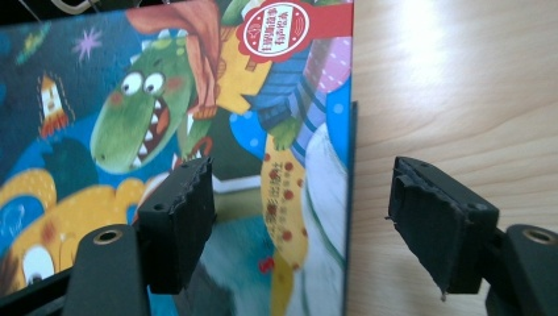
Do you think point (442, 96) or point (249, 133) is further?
point (442, 96)

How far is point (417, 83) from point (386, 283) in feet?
0.443

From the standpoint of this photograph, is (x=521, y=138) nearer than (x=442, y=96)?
Yes

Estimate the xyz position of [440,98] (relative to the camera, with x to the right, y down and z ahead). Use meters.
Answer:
(0.100, -0.037, 0.176)

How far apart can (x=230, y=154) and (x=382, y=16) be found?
23.6 cm

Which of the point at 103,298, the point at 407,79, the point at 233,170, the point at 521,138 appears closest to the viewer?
the point at 103,298

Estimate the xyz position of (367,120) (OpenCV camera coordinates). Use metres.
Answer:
(0.058, -0.024, 0.186)

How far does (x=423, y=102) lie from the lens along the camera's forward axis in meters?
0.179

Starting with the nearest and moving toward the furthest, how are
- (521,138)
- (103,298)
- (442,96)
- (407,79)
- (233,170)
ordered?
1. (103,298)
2. (233,170)
3. (521,138)
4. (442,96)
5. (407,79)

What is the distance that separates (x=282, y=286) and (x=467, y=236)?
6.9 cm

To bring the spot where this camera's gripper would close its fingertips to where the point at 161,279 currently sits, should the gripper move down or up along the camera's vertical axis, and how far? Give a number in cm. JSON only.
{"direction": "down", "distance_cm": 2.3}

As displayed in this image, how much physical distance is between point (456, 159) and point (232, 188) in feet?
0.373

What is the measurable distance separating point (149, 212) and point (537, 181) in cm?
15.5

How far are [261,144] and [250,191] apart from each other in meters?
0.021

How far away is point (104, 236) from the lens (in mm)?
62

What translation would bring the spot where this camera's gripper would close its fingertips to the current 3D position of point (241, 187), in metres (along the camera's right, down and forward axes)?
(-0.024, 0.006, 0.005)

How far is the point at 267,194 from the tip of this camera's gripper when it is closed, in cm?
1.8

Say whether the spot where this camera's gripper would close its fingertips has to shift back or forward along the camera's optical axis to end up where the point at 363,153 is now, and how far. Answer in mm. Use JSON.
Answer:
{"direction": "forward", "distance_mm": 56}

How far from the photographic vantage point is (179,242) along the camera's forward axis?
68mm

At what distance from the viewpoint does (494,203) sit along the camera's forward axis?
0.410 ft

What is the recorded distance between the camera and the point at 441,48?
0.682 feet

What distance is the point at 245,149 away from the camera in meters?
0.118

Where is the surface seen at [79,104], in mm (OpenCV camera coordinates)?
(-108, -29, 154)

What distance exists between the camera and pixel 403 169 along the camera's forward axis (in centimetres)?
9.4

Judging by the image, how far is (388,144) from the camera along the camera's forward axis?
0.167 metres

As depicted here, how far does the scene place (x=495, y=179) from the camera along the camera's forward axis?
0.131 m

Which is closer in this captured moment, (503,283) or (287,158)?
(503,283)
